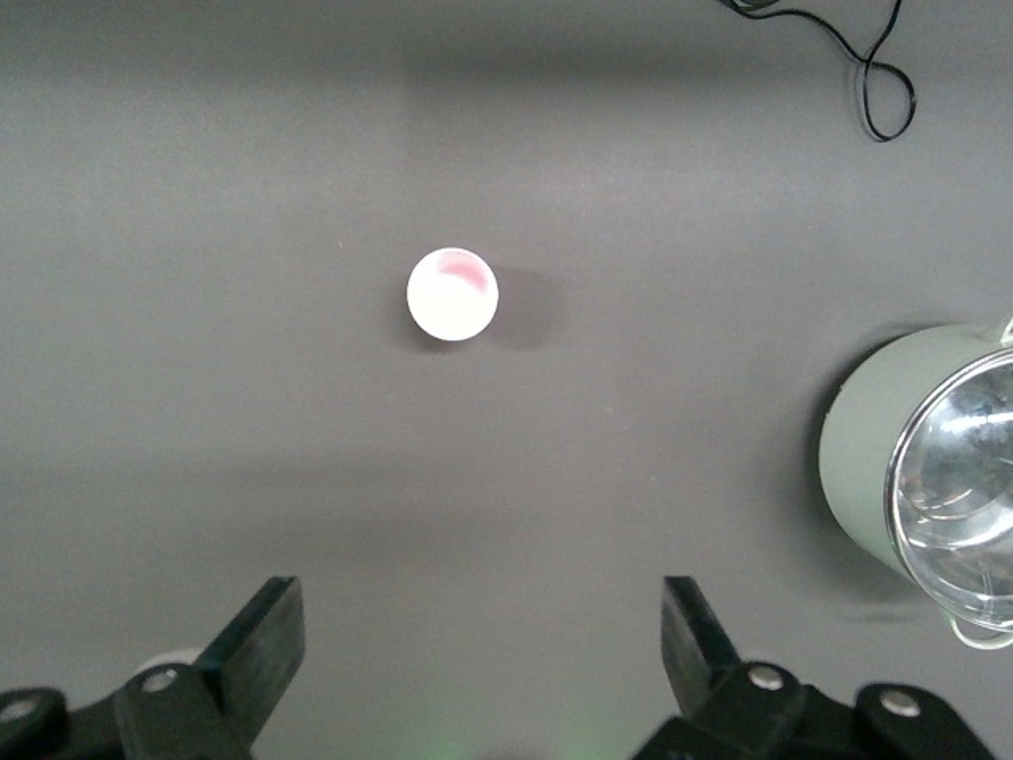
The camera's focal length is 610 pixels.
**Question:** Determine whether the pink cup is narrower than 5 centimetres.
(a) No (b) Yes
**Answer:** (a) No

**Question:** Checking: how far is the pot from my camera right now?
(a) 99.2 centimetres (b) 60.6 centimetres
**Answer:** (b) 60.6 centimetres

